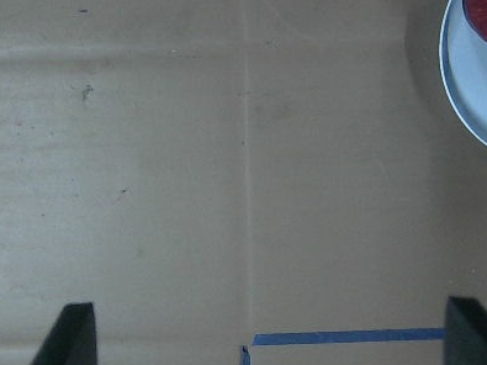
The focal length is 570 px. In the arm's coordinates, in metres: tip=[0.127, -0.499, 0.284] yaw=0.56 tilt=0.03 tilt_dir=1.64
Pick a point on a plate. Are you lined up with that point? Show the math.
Plate: at (475, 67)
Going straight down, the gripper lands at: (238, 155)
Offset right in the picture ≈ 0.174 m
Offset up in the picture ≈ 0.063 m
Picture right, in the arm's axes = (cos(yaw), sin(yaw)) = (cos(0.56), sin(0.56)) = (0.847, 0.531)
Picture up, in the arm's axes = (-sin(yaw), cos(yaw)) = (-0.531, 0.847)
Move = offset right × picture right + offset up × picture up = 0.174 × (0.847, 0.531) + 0.063 × (-0.531, 0.847) = (0.114, 0.146) m
New position = tip + move = (0.127, -0.499) + (0.114, 0.146) = (0.241, -0.353) m
Distance to move = √(0.114² + 0.146²) = 0.185 m
Lined up (within 0.02 m)? 0.185 ≥ 0.02, so no
